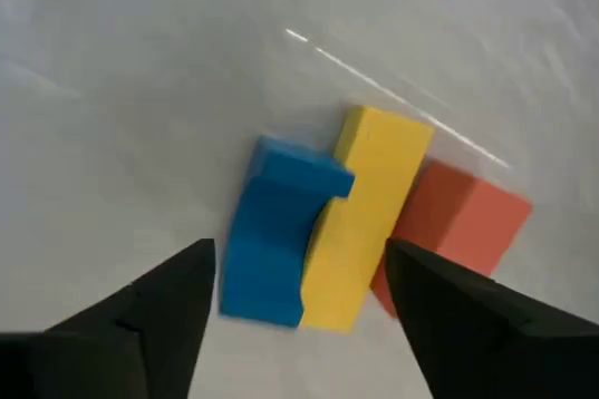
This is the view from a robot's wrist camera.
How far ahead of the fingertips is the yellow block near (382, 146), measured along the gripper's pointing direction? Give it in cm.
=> ~2.7 cm
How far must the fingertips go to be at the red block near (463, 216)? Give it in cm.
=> ~5.9 cm
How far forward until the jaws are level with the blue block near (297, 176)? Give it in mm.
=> ~22 mm
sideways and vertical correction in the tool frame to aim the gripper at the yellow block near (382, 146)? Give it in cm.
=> right 2.6 cm, up 2.8 cm
